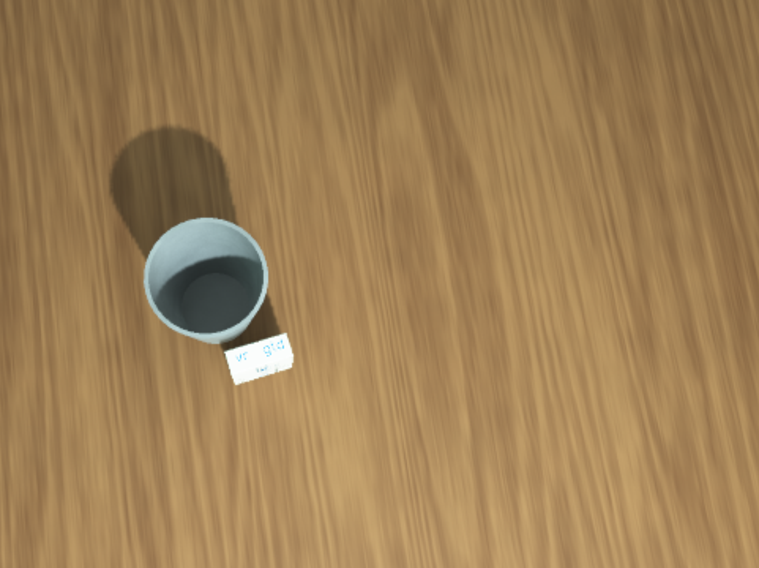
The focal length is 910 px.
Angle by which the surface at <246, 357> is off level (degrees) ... 0
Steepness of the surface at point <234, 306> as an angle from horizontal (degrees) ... 0
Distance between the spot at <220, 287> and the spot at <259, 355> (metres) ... 0.09
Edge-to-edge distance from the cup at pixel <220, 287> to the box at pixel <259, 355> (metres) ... 0.01
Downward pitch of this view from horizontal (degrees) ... 76
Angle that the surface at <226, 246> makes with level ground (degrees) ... 83
